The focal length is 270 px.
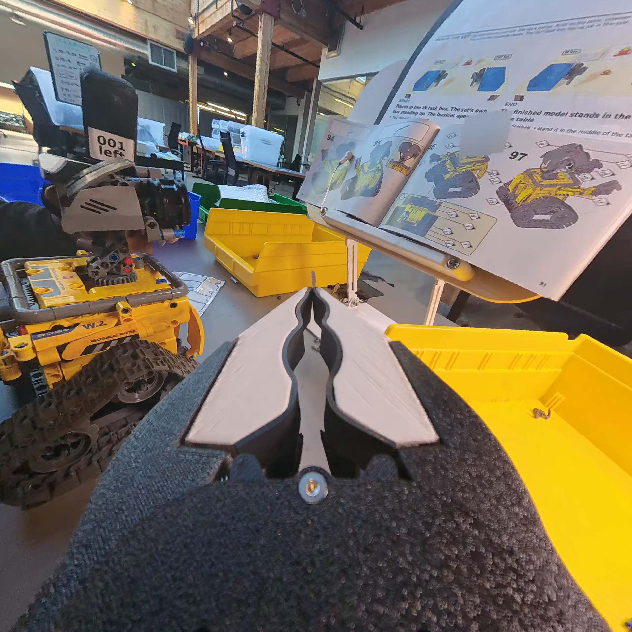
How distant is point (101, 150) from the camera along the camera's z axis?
284 millimetres

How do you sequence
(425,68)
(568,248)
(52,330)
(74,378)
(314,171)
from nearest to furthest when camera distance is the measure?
1. (52,330)
2. (74,378)
3. (568,248)
4. (425,68)
5. (314,171)

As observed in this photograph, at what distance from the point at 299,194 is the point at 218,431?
1.398ft

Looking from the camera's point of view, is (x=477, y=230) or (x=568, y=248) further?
(x=477, y=230)

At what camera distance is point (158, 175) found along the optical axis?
0.193 m

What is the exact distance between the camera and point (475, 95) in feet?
0.925

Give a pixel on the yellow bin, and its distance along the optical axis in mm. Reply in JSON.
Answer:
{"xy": [513, 362], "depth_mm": 312}

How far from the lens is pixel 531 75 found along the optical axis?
0.829ft

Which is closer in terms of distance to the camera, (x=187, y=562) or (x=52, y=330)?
(x=187, y=562)

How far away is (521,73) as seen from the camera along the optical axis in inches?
10.19

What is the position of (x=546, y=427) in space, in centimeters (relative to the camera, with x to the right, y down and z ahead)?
(27.6, 13.3, 31.8)

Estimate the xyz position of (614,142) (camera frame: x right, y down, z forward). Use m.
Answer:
(0.227, -0.132, 0.202)

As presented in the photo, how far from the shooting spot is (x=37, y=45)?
4599 mm

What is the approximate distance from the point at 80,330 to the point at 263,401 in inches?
5.81

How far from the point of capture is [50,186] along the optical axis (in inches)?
8.19

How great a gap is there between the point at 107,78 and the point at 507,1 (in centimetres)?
43.4

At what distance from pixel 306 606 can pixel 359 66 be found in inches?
249.40

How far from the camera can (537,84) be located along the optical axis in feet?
0.811

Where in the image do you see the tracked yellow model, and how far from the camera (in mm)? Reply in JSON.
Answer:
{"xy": [92, 325], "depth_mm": 159}
